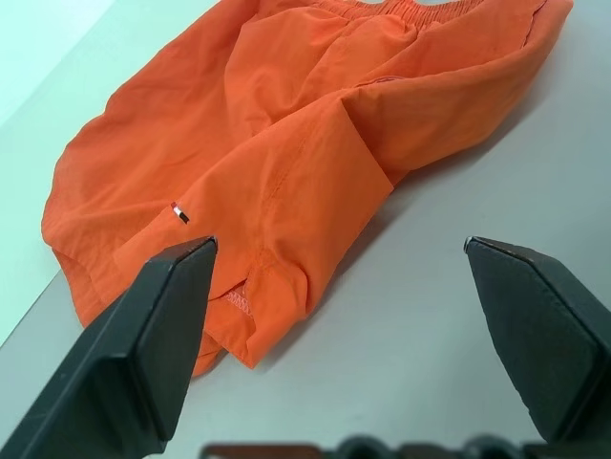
Given the spot at 214,243 and the spot at 35,91, return the one closer to the camera.
=> the spot at 214,243
What's the camera's distance to the spot at 482,273?
=> approx. 9.6 centimeters
Give me the direct distance from the spot at 144,382 to the spot at 305,340.
=> approx. 14.2 centimeters
I'd like to know the distance between the spot at 214,243 and the spot at 35,91.
=> approx. 69.4 centimeters
Find the depth of the spot at 208,74.
=> approx. 36.0 centimeters
Depth estimate for the spot at 48,278, please.
=> approx. 33.0 centimeters
which is nearer, the spot at 305,340 or the spot at 144,382
=> the spot at 144,382
